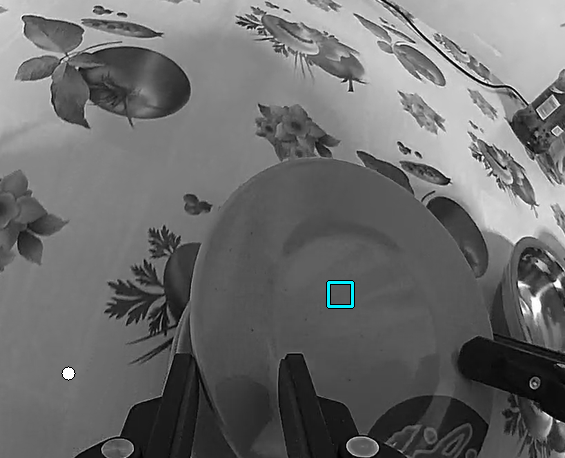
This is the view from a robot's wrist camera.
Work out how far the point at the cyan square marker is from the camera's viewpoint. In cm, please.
16.7 centimeters.
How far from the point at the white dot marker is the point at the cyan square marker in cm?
11.1 centimeters.
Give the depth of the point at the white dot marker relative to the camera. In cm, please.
13.9 centimeters.
